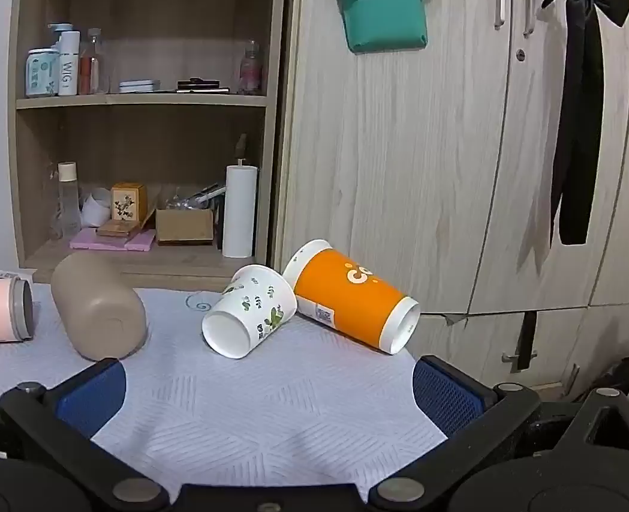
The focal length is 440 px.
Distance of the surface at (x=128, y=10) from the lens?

830 millimetres

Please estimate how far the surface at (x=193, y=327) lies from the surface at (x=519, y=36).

717 millimetres

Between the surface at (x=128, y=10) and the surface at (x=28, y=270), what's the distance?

609 millimetres

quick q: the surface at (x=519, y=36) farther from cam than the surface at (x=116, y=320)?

Yes

